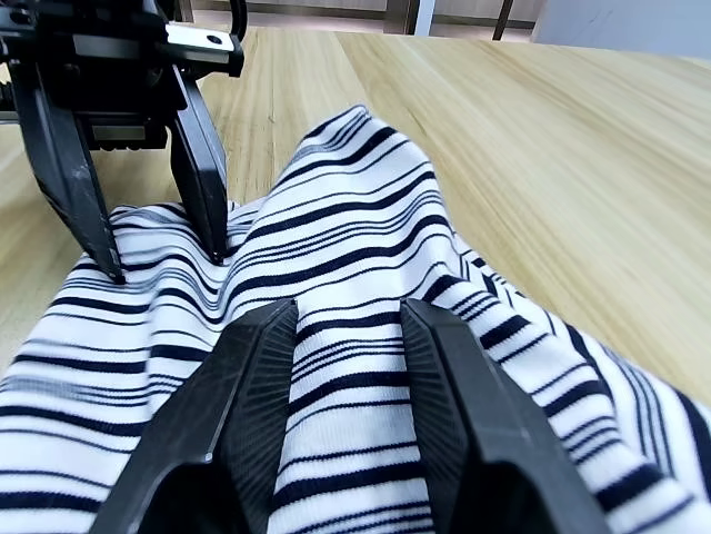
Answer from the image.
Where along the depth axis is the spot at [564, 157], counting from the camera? about 23.1 cm
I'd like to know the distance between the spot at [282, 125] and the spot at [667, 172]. about 26.4 cm
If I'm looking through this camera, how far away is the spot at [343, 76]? about 32.8 cm
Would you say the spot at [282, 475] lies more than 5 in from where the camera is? no
